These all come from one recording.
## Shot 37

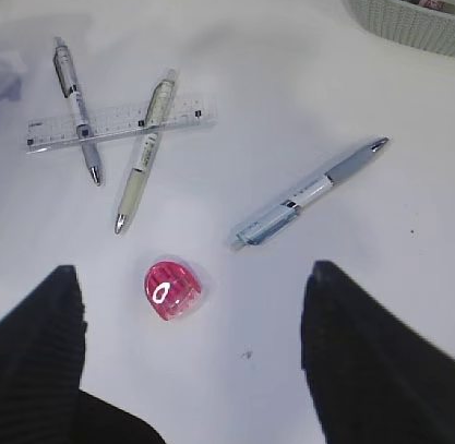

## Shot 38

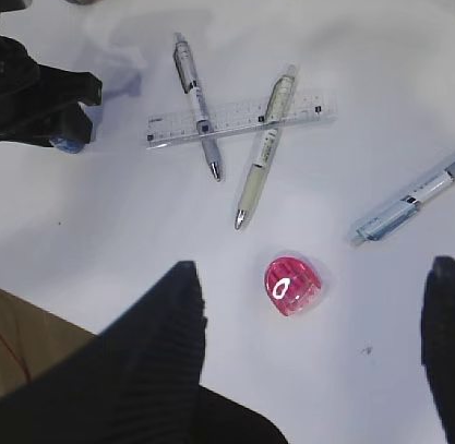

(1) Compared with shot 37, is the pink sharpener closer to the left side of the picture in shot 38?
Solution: no
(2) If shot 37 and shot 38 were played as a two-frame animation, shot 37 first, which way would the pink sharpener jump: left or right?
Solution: right
